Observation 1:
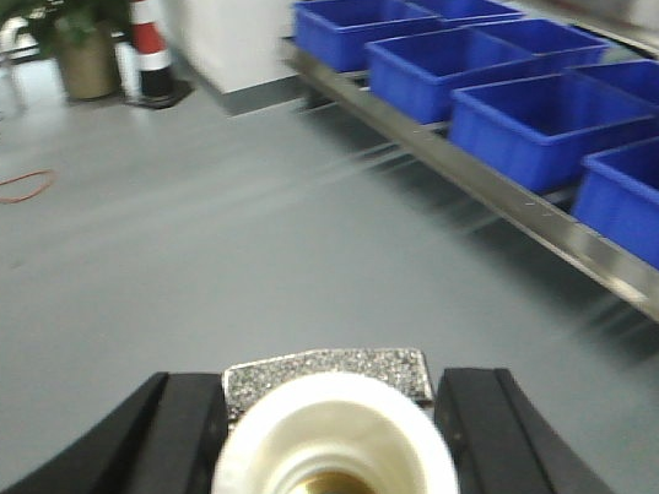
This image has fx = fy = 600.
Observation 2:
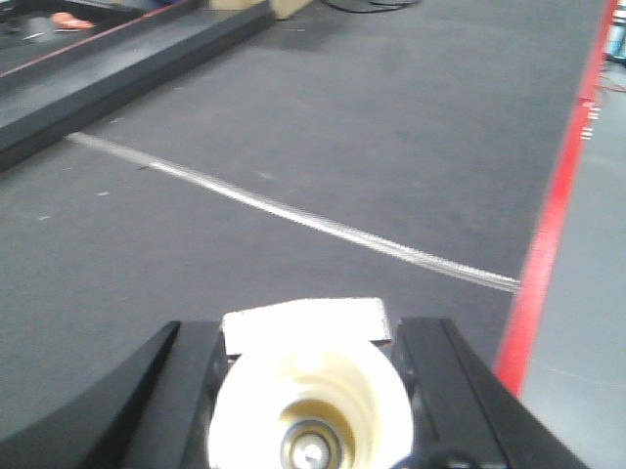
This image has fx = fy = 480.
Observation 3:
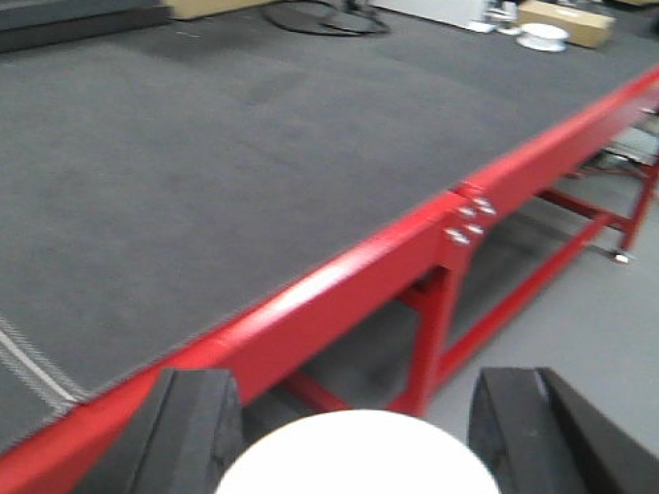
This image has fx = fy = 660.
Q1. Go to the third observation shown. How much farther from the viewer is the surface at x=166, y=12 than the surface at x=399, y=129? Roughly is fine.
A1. 1 ft

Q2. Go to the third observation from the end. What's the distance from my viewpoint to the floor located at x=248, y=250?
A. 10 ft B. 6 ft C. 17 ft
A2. B.

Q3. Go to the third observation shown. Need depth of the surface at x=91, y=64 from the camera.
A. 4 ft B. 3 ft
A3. A.

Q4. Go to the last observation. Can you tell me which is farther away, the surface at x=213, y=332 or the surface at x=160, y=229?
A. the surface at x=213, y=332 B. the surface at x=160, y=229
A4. B.

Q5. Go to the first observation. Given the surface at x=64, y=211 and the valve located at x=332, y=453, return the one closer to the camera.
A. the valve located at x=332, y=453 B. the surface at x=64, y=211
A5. A.

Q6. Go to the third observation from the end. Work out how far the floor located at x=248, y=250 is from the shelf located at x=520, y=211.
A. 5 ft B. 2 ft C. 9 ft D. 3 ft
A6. D.

